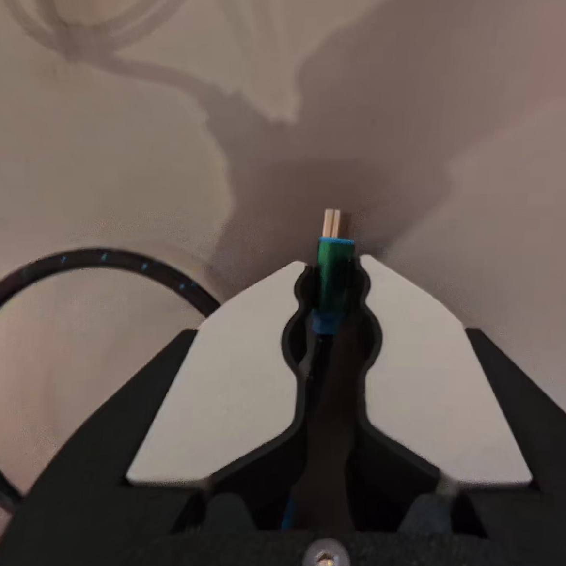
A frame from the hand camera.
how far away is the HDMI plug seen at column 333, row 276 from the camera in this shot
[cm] 12.9cm.
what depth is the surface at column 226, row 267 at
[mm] 168mm.
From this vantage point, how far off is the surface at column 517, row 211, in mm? 124mm.
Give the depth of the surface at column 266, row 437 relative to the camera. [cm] 6.9cm.
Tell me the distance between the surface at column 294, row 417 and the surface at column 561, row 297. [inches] 4.0in.
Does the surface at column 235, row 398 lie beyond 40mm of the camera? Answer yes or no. Yes.
